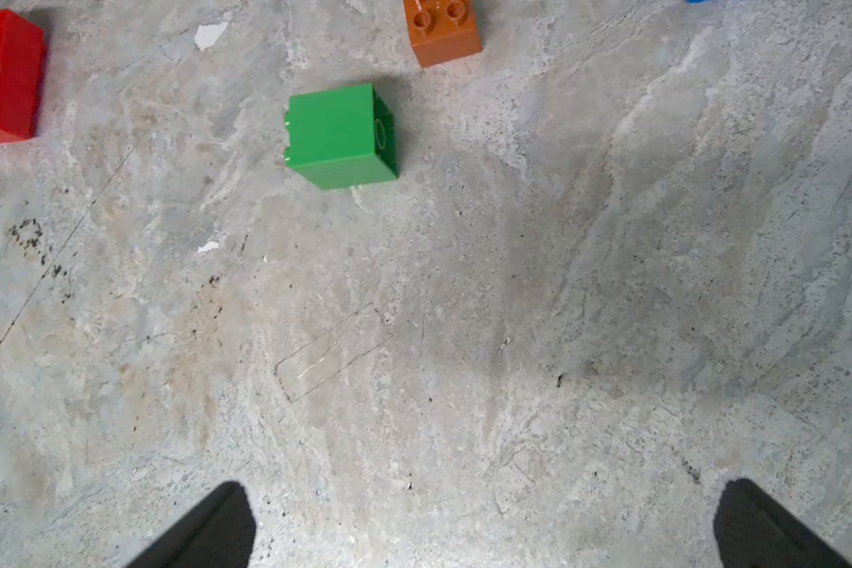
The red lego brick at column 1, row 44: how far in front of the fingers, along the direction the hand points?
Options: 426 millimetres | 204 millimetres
204 millimetres
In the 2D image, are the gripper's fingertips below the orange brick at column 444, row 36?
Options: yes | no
yes
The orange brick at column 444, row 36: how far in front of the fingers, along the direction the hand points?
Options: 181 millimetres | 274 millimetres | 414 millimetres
181 millimetres
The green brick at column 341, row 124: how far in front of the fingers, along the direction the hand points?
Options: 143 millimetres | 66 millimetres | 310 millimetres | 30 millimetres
143 millimetres
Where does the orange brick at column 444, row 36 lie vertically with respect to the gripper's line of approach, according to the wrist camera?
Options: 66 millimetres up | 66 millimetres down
66 millimetres up
